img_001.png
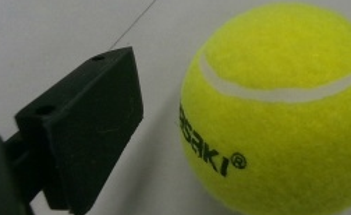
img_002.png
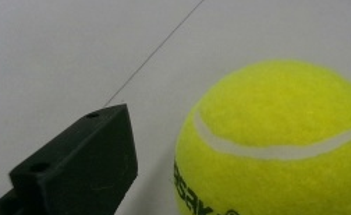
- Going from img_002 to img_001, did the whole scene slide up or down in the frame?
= up
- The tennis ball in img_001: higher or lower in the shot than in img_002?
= higher
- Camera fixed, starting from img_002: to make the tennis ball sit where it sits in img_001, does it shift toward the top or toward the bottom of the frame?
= toward the top
